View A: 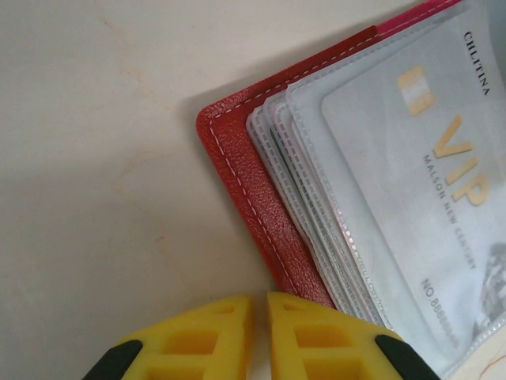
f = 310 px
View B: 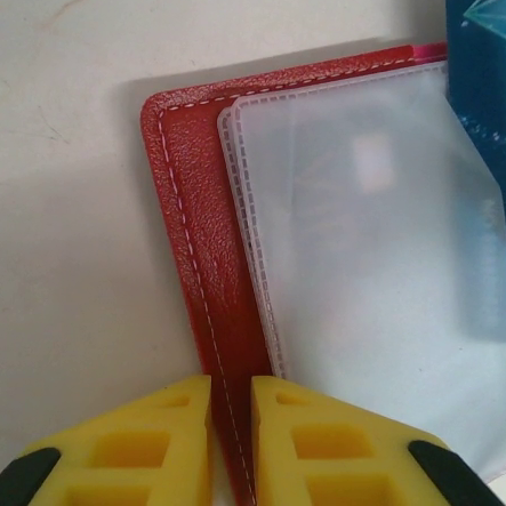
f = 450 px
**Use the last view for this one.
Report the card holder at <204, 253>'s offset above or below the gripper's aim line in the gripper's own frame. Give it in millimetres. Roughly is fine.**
30mm up

